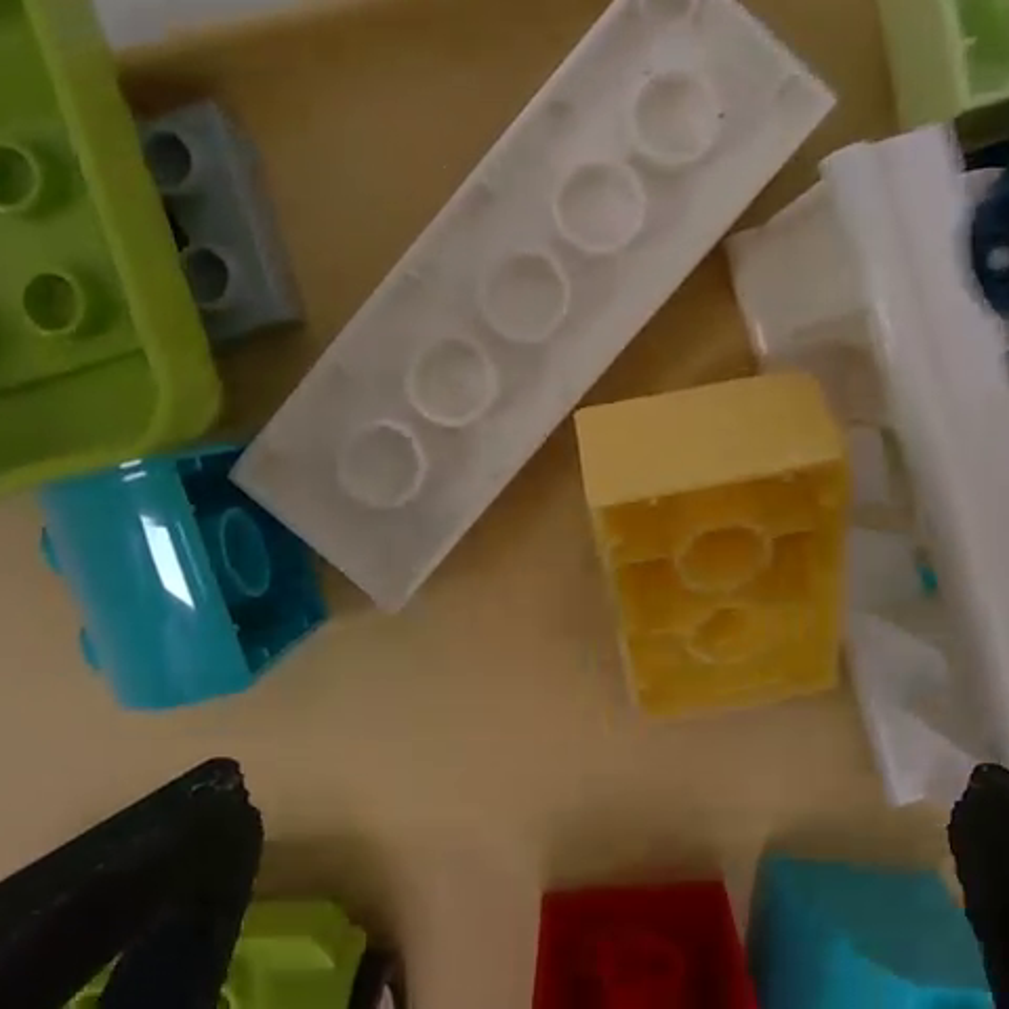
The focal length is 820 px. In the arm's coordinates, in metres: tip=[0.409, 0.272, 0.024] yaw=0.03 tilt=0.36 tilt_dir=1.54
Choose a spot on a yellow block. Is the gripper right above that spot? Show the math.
Yellow block: at (717, 543)
Spot straight below the gripper: (595, 692)
Gap right in the picture ≈ 0.016 m
Gap up in the picture ≈ 0.029 m
Picture right, in the arm's axes = (cos(yaw), sin(yaw)) = (cos(0.03), sin(0.03)) = (1.000, 0.030)
Picture up, in the arm's axes = (-sin(yaw), cos(yaw)) = (-0.030, 1.000)
Move = gap right * picture right + gap up * picture up = 0.016 * (1.000, 0.030) + 0.029 * (-0.030, 1.000) = (0.015, 0.029) m
New position = tip + move = (0.409, 0.272) + (0.015, 0.029) = (0.424, 0.301) m
Distance to move = sqrt(0.015^2 + 0.029^2) = 0.033 m
Lined up (within 0.02 m)? 0.033 >= 0.02, so no
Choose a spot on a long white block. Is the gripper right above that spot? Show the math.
Long white block: at (526, 278)
Spot straight below the gripper: (595, 692)
Gap right in the picture ≈ -0.009 m
Gap up in the picture ≈ 0.065 m
Picture right, in the arm's axes = (cos(yaw), sin(yaw)) = (cos(0.03), sin(0.03)) = (1.000, 0.030)
Picture up, in the arm's axes = (-sin(yaw), cos(yaw)) = (-0.030, 1.000)
Move = gap right * picture right + gap up * picture up = -0.009 * (1.000, 0.030) + 0.065 * (-0.030, 1.000) = (-0.011, 0.065) m
New position = tip + move = (0.409, 0.272) + (-0.011, 0.065) = (0.398, 0.337) m
Distance to move = sqrt((-0.011)^2 + 0.065^2) = 0.066 m
Lined up (within 0.02 m)? 0.066 >= 0.02, so no
